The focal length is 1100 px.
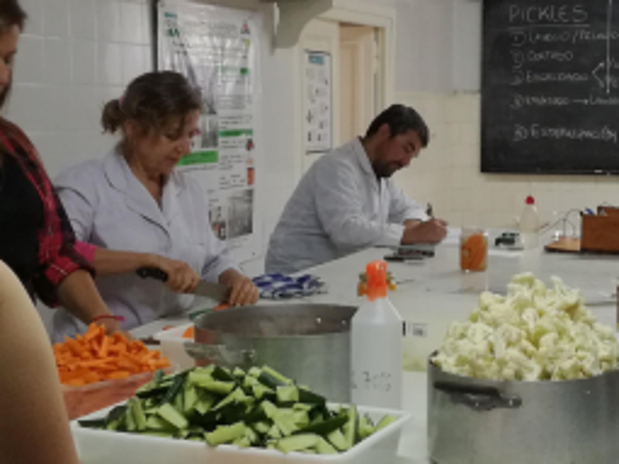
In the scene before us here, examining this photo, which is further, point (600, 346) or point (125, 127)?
point (125, 127)

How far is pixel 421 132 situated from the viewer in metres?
4.95

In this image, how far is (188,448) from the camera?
1.55 m

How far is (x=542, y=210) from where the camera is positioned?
719cm

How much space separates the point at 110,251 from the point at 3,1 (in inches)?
38.5

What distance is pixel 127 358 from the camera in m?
2.01

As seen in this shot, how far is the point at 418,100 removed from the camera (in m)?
7.01

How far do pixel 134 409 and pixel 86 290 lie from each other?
1306mm

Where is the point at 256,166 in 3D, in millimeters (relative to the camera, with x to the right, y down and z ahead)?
(-253, -314, 5273)

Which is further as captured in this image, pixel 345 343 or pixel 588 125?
pixel 588 125

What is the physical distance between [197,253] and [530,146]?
13.3ft

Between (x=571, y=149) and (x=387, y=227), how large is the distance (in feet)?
8.66

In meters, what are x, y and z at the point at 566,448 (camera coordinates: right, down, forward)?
(0.37, 0.31, 1.55)

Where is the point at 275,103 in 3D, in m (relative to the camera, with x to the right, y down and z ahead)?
(-0.16, -0.63, 5.40)

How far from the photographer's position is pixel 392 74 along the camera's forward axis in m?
6.48

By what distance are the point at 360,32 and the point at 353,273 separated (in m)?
2.83

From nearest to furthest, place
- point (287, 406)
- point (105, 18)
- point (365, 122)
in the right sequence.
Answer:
point (287, 406), point (105, 18), point (365, 122)

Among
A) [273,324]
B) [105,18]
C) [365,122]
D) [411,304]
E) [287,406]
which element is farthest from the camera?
[365,122]

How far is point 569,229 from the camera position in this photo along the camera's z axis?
6.11 metres

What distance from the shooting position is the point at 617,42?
22.5 feet

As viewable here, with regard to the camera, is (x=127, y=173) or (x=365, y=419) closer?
(x=365, y=419)

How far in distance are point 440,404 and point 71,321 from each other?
1785 millimetres

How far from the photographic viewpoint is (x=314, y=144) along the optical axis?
5.85 meters
